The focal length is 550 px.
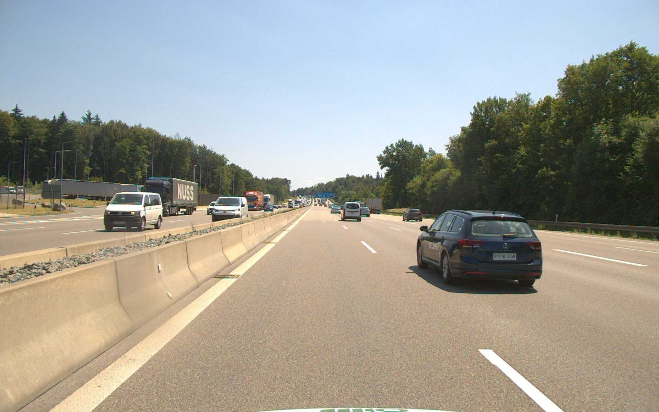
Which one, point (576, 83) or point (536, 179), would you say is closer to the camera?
point (576, 83)

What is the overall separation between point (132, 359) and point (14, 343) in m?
1.36

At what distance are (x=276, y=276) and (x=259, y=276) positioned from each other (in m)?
0.36

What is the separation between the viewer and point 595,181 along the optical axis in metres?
46.3

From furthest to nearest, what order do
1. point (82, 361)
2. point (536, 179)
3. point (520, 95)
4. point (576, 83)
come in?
point (520, 95) → point (536, 179) → point (576, 83) → point (82, 361)

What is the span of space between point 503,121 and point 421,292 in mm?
70734

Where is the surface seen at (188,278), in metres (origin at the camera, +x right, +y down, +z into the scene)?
(-2.55, 1.26, 9.69)

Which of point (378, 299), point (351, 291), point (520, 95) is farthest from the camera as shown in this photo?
point (520, 95)

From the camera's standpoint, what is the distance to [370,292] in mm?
9981

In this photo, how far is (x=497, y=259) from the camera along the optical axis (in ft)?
29.4

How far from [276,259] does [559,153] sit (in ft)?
157

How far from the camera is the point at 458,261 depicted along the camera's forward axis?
1038 centimetres

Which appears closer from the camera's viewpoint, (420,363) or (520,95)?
(420,363)

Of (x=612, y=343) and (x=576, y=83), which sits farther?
(x=576, y=83)

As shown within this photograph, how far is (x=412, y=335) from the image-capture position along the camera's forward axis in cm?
665

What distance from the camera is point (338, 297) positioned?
9.32 meters

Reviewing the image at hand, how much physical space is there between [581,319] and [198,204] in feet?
231

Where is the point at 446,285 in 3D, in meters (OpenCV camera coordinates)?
(2.23, 1.57, 11.05)

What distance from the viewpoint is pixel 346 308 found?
27.5 ft

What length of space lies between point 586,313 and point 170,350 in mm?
5976

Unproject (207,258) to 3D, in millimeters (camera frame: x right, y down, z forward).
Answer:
(-2657, 1104, 11548)

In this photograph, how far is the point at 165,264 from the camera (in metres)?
8.50

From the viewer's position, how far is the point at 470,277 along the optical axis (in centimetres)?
951
